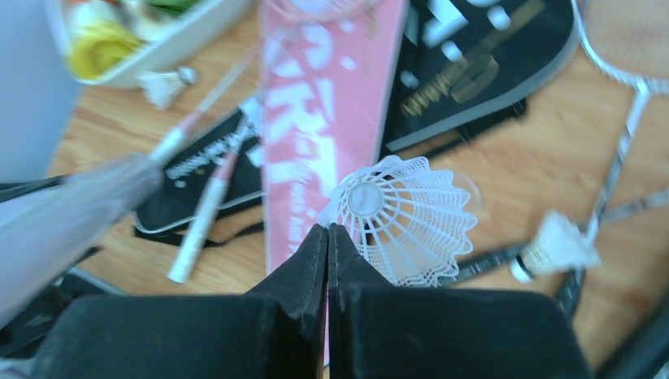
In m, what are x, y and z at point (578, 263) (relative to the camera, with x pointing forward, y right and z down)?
(0.365, 0.254, 0.077)

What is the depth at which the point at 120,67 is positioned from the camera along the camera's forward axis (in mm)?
536

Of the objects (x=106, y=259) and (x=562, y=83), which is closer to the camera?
(x=562, y=83)

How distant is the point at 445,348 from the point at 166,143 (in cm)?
58.1

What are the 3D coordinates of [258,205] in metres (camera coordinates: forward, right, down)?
(0.517, -0.112, 0.023)

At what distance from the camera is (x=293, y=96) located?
50.6 centimetres

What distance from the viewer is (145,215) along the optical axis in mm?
554

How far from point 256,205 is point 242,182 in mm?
41

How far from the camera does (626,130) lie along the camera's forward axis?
0.415 m

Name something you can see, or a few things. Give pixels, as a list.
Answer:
- shuttlecock [410,224]

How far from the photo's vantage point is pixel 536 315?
32 millimetres

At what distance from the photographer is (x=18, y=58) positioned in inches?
23.70

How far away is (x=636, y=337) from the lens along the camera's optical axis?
1.138ft

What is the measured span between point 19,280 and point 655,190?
602 mm

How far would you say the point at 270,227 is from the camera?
48.4 centimetres

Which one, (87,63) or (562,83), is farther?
(87,63)

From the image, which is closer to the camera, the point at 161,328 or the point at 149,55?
the point at 161,328

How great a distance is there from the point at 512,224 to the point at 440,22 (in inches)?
11.45
